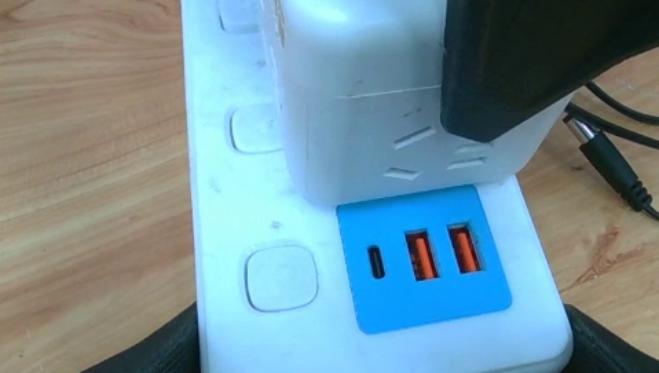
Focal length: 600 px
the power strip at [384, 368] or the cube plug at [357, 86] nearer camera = cube plug
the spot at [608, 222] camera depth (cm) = 16.7
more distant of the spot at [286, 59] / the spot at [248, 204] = spot at [248, 204]
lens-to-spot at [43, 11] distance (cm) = 22.3
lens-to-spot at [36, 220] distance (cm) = 17.5
